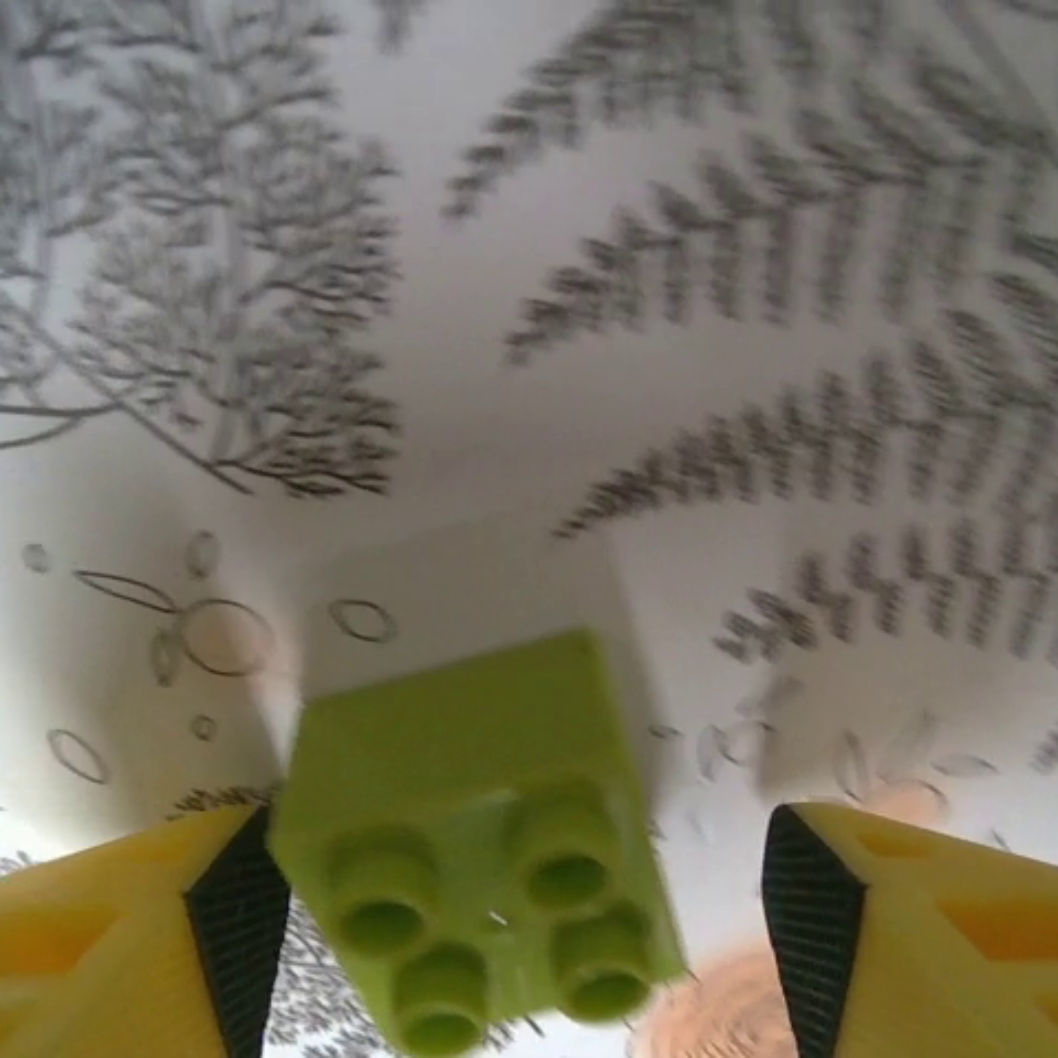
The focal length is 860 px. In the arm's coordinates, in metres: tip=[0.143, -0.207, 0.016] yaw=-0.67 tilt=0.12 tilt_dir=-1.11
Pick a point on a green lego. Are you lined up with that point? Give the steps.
Green lego: at (459, 832)
Spot straight below the gripper: (524, 844)
Offset right in the image: about -0.007 m
Offset up in the image: about 0.016 m
Image right, in the arm's axes = (cos(yaw), sin(yaw)) = (cos(-0.67), sin(-0.67)) = (0.784, -0.621)
Image up, in the arm's axes = (-sin(yaw), cos(yaw)) = (0.621, 0.784)
Move = offset right * image right + offset up * image up = -0.007 * (0.784, -0.621) + 0.016 * (0.621, 0.784) = (0.004, 0.017) m
New position = tip + move = (0.143, -0.207) + (0.004, 0.017) = (0.147, -0.190) m
Length of the move = sqrt(0.004^2 + 0.017^2) = 0.017 m
Lined up (within 0.02 m)? 0.017 < 0.02, so yes
